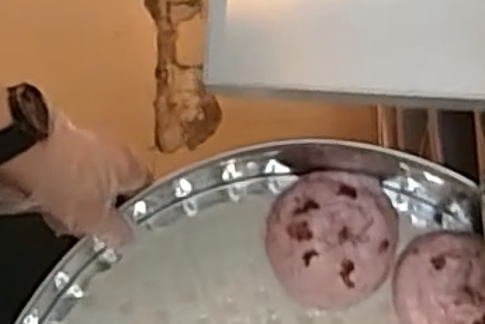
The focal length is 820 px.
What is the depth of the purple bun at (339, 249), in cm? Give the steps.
Edges: (331, 171), (331, 311)
Physical span ≈ 11.5 cm
Apparent span = 311 − 171 = 140 px
Distance from the camera = focal length × physical span / apparent span = 820 × 11.5 / 140 = 67.4 cm
